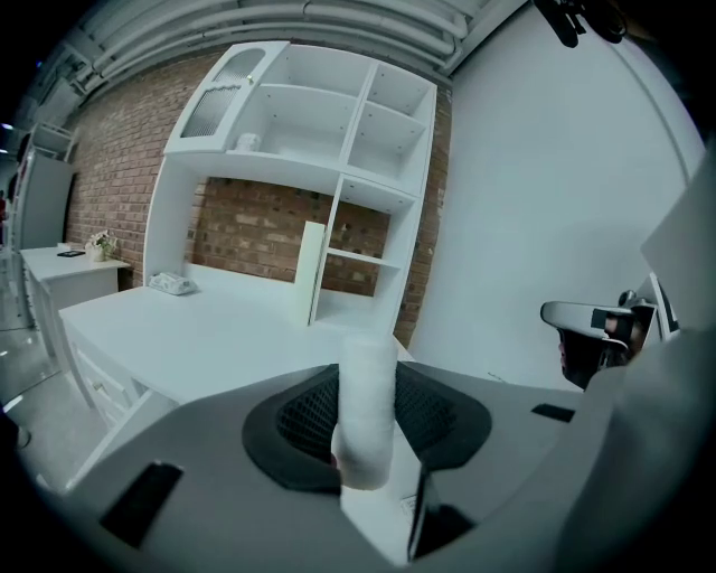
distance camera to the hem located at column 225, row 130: no hem visible
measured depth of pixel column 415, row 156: 0.567 meters
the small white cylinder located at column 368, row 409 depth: 0.081 meters
